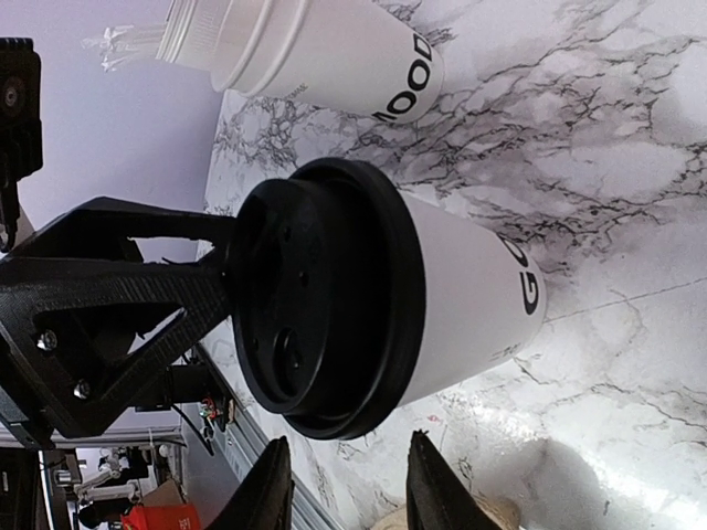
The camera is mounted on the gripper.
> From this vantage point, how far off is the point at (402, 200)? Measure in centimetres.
9.5 centimetres.
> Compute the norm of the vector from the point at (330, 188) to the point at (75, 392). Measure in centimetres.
10.4 centimetres.
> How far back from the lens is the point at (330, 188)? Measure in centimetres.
10.1 centimetres.
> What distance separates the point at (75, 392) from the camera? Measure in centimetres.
9.7 centimetres.
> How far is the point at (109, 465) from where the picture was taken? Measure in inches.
39.9 inches.
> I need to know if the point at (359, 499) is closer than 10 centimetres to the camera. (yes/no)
No.
